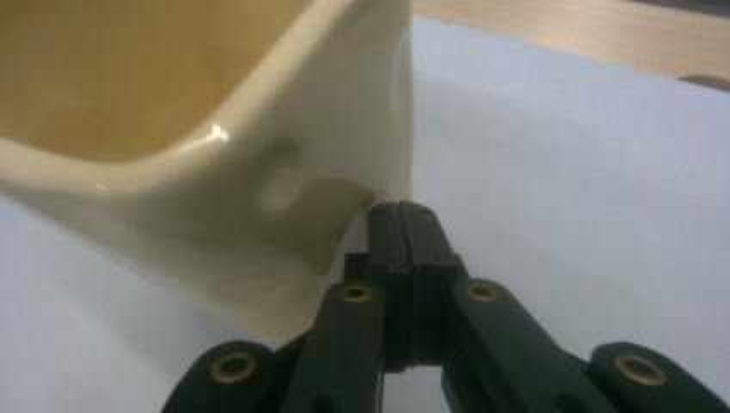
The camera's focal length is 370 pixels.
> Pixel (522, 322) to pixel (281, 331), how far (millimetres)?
roughly 92 millimetres
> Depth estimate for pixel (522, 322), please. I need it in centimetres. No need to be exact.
Estimated at 6 centimetres.
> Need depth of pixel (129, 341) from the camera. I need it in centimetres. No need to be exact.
15 centimetres.
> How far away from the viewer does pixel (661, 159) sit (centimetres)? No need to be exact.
Estimated at 17 centimetres.
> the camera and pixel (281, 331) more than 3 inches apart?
Yes
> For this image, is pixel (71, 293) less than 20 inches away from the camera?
Yes
